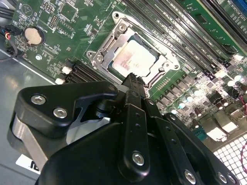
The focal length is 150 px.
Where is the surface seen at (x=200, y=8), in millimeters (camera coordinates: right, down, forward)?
(69, -74, 135)

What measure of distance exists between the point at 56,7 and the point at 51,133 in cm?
15.7

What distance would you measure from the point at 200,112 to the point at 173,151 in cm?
16.1

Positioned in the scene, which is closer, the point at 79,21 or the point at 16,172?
the point at 16,172

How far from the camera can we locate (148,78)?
0.20 meters

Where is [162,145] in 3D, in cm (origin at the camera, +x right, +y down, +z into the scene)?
(2.1, 2.8, 8.1)

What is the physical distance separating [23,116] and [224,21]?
19.0cm

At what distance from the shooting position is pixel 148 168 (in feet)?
0.20

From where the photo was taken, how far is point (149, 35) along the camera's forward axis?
6.85 inches

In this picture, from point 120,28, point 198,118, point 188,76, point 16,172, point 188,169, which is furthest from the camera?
point 198,118

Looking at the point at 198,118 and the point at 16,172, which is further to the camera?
the point at 198,118

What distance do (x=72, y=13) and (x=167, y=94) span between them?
15.3 cm

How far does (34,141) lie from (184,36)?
0.17 metres

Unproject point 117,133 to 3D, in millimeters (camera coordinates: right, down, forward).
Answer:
(-3, 21, 79)

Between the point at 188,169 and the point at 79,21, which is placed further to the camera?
the point at 79,21

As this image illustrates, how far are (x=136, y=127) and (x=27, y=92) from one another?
5.5 cm

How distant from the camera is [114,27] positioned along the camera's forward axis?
170 mm

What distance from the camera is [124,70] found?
19.2cm

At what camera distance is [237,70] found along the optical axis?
187mm

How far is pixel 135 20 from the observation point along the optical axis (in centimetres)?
16.7

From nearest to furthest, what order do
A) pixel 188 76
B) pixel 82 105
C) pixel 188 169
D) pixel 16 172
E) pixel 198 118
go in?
pixel 188 169 < pixel 82 105 < pixel 16 172 < pixel 188 76 < pixel 198 118

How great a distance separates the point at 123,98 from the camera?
4.67 inches

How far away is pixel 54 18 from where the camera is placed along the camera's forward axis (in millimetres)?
174
